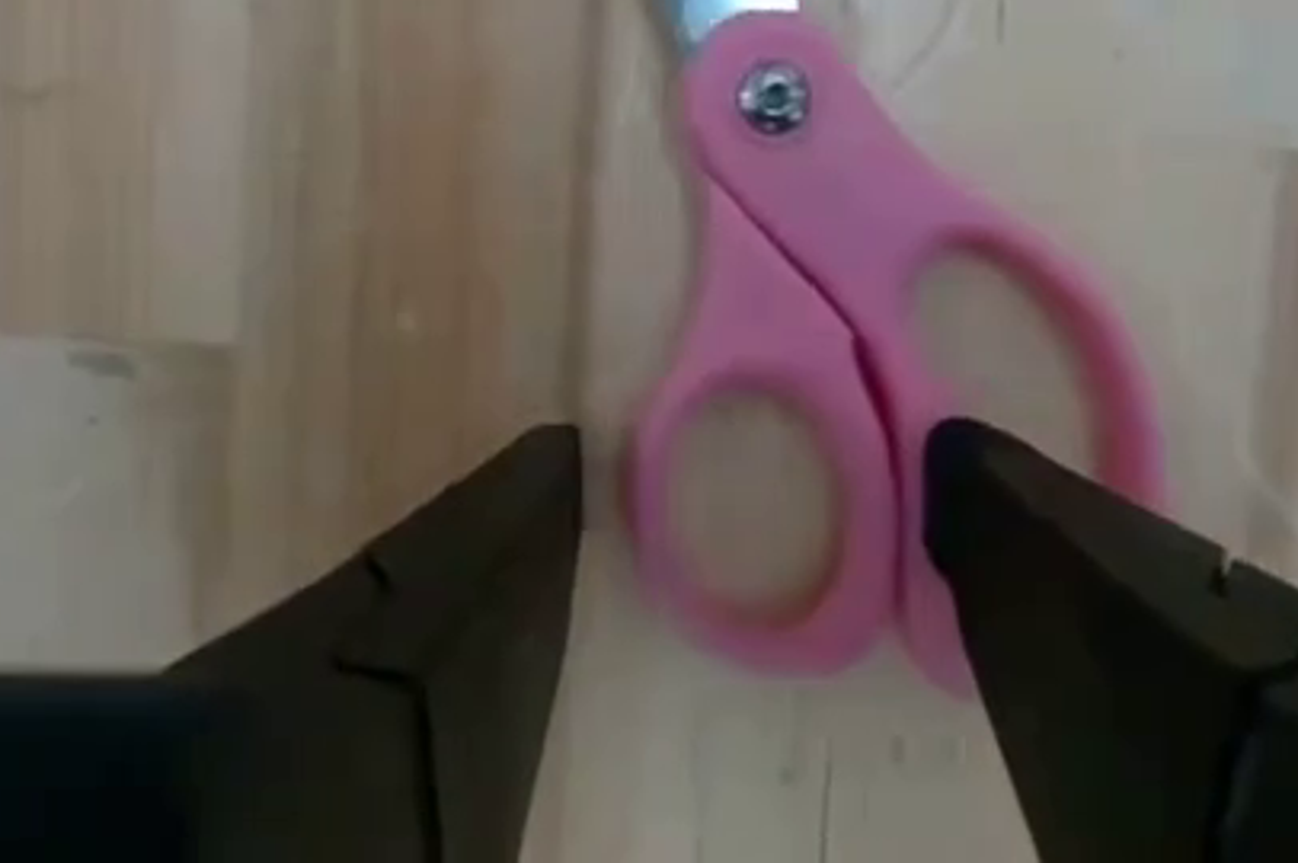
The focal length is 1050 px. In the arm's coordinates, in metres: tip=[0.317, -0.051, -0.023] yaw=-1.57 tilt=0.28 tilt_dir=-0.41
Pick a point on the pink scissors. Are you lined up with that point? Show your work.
Pink scissors: at (832, 212)
Going straight down, the gripper lands at: (759, 470)
Offset right in the image: about 0.003 m
Offset up in the image: about 0.027 m
Image right, in the arm's axes = (cos(yaw), sin(yaw)) = (cos(-1.57), sin(-1.57)) = (0.001, -1.000)
Image up, in the arm's axes = (-sin(yaw), cos(yaw)) = (1.000, 0.001)
Move = offset right * image right + offset up * image up = 0.003 * (0.001, -1.000) + 0.027 * (1.000, 0.001) = (0.027, -0.003) m
Goal = tip + move = (0.317, -0.051) + (0.027, -0.003) = (0.344, -0.054) m
Length of the move = sqrt(0.027^2 + (-0.003)^2) = 0.027 m
Lined up (within 0.02 m)? 0.027 >= 0.02, so no
